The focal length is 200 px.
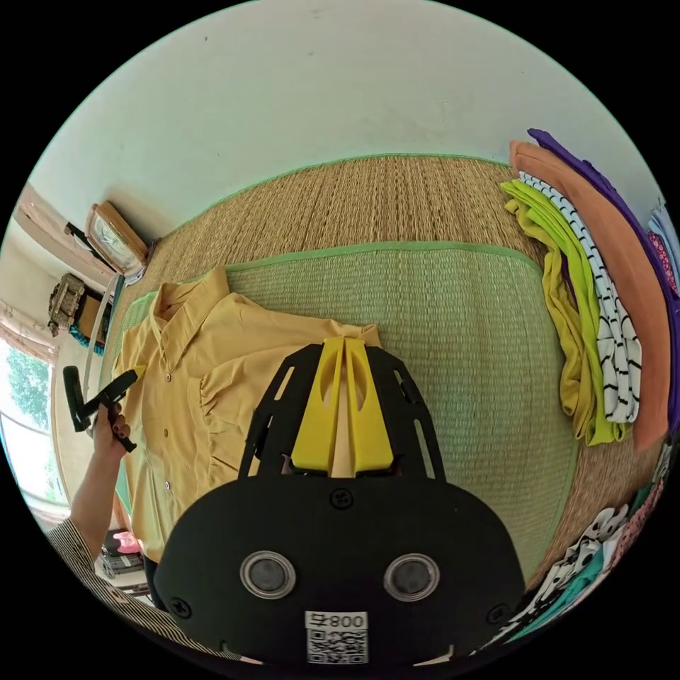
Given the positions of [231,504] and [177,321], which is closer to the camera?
[231,504]

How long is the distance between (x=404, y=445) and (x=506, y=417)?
0.163 metres

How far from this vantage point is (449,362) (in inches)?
6.94

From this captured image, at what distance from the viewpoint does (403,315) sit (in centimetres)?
20.1

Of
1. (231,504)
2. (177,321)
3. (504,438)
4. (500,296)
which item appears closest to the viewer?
(231,504)

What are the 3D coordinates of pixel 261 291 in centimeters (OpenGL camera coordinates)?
(-12.1, 7.8, -27.0)

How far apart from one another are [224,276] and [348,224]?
0.206 metres

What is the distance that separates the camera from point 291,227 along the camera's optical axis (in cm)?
29.2

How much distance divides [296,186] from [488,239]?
14.26 inches

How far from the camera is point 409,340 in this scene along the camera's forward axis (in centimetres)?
19.3

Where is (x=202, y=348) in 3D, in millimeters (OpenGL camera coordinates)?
(-220, -6, -263)

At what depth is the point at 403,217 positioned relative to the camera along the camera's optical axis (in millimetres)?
239

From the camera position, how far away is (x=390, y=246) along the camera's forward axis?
0.228 metres

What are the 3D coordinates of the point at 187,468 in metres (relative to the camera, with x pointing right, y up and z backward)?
(-0.258, -0.204, -0.228)

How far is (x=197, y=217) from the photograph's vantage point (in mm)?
443

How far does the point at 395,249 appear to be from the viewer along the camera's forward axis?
224mm

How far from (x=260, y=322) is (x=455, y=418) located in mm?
236

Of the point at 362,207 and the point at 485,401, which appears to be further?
the point at 362,207

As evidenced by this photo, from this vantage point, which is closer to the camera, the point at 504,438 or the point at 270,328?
the point at 504,438

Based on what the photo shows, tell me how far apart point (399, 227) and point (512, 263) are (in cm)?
15.4

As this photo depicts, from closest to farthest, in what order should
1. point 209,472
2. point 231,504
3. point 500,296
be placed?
point 231,504 < point 500,296 < point 209,472

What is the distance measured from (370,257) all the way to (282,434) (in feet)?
0.736

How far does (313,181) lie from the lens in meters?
0.312
